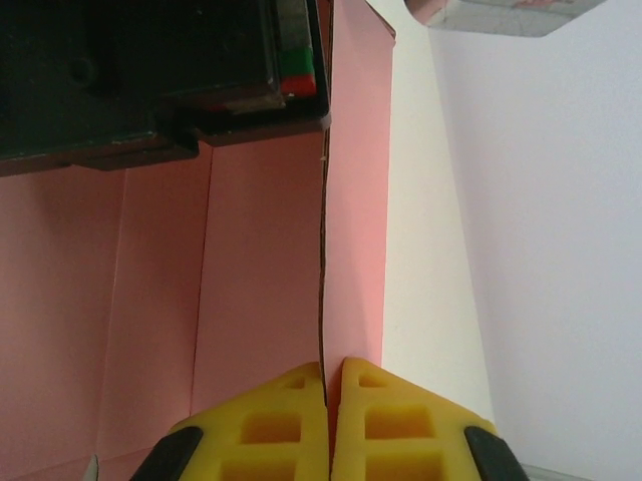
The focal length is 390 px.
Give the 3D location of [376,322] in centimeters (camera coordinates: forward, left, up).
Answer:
(11.1, -1.5, -2.3)

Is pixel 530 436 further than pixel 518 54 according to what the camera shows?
Yes

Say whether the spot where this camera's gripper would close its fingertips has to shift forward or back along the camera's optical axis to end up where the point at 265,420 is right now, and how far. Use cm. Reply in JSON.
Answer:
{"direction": "back", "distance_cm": 2.3}

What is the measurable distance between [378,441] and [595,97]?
511 mm

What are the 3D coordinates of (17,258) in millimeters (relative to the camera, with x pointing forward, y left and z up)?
(121, 95, -6)

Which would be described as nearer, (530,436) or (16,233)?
(16,233)

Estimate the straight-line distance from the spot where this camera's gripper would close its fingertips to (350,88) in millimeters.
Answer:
77

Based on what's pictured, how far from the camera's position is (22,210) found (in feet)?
0.399

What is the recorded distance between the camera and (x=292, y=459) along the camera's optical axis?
0.190ft

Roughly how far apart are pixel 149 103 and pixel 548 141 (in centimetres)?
51.7

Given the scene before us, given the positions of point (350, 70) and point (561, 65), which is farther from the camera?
point (561, 65)

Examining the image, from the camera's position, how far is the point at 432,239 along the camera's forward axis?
421 millimetres

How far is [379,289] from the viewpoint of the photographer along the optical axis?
0.115 m

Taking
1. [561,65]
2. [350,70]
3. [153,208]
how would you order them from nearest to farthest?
[350,70] → [153,208] → [561,65]

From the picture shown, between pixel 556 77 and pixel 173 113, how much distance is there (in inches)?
19.98

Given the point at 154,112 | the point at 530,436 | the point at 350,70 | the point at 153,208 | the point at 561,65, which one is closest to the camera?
the point at 154,112

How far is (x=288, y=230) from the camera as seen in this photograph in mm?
151

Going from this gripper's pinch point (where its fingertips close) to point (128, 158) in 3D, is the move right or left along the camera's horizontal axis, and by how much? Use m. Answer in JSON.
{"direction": "left", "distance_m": 0.039}

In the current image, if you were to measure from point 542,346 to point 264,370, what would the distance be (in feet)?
1.790

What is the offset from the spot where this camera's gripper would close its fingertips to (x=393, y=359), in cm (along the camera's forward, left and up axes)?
(23.7, -5.9, -6.5)

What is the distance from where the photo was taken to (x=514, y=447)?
2.113 ft

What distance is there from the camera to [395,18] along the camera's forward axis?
388 mm

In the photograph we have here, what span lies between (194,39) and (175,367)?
138 mm

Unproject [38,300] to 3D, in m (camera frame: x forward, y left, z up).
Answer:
(0.127, 0.093, -0.020)

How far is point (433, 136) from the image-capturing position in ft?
1.467

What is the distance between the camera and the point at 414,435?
0.223 feet

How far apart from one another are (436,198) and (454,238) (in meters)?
0.067
